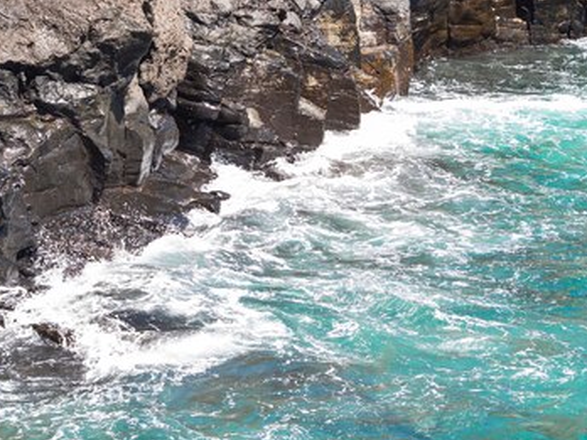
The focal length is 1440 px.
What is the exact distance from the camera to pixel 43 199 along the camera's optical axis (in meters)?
18.1

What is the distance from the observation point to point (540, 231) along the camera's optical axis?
20490 mm

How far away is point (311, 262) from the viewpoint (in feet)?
62.3

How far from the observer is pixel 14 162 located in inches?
690

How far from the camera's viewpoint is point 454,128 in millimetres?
24716

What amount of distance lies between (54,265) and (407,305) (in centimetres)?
436

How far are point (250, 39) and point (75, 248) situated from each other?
18.7ft

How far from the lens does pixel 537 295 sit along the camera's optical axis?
18281 mm

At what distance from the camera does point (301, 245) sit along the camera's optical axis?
19462 mm

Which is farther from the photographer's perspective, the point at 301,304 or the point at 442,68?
the point at 442,68

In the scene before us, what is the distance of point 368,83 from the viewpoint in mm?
25572

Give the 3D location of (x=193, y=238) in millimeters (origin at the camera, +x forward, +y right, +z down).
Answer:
(19320, -1345, 249)

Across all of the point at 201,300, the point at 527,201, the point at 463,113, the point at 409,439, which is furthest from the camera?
the point at 463,113

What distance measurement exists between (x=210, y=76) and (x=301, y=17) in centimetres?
269

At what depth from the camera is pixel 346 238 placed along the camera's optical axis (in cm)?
1982

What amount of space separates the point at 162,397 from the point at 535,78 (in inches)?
594

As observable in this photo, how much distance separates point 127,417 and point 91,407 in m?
0.41

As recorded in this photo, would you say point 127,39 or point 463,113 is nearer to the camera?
point 127,39

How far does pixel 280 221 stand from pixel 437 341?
4066mm

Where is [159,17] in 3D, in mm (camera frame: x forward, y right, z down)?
(20543, -1913, -2887)

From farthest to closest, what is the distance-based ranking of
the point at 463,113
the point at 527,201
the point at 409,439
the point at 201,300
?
the point at 463,113
the point at 527,201
the point at 201,300
the point at 409,439

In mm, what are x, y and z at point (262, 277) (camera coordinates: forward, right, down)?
(18406, -398, 731)

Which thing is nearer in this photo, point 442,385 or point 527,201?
point 442,385
